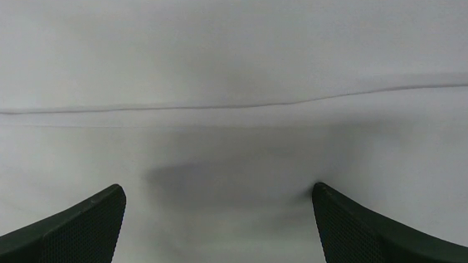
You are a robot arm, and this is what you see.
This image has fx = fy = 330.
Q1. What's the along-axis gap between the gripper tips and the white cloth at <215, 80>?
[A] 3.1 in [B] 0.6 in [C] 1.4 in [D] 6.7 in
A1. C

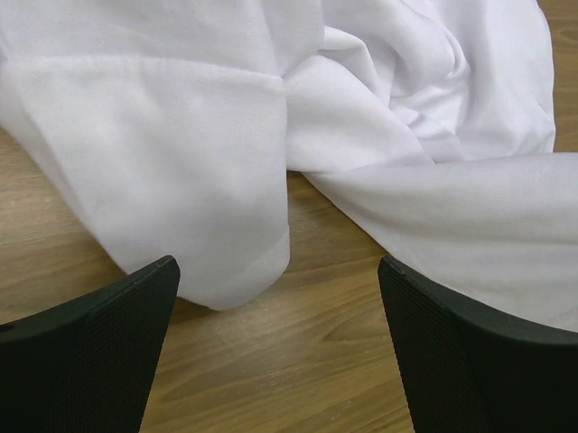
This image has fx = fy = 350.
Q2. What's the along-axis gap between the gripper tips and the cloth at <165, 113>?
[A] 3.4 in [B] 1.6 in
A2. B

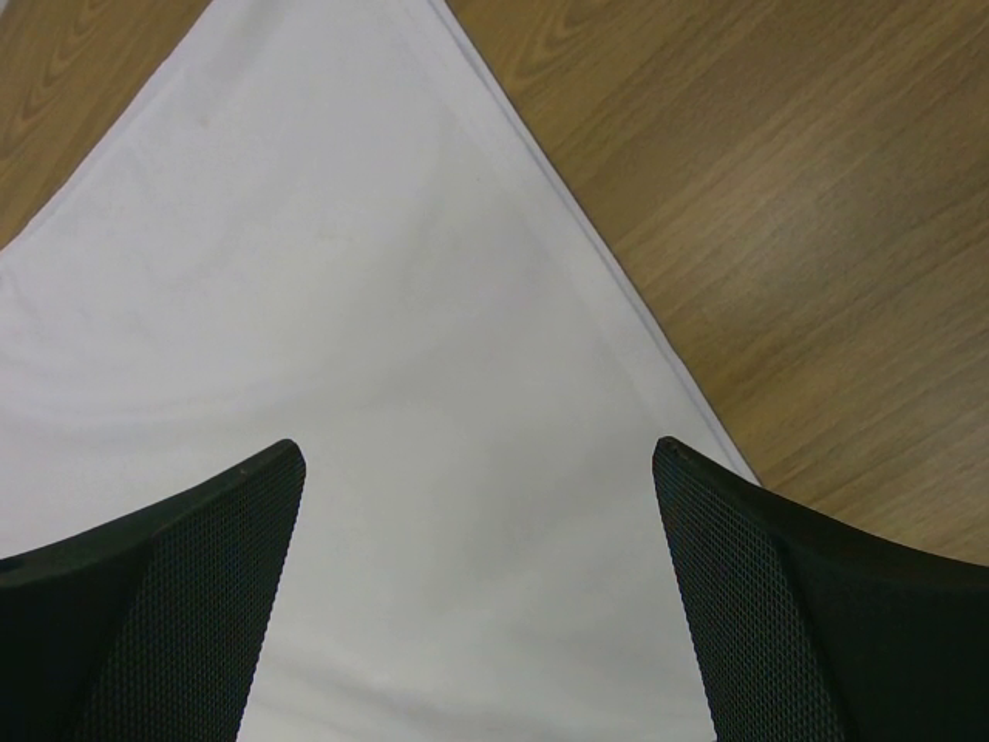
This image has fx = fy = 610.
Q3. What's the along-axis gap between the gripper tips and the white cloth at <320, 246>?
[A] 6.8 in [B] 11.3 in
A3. A

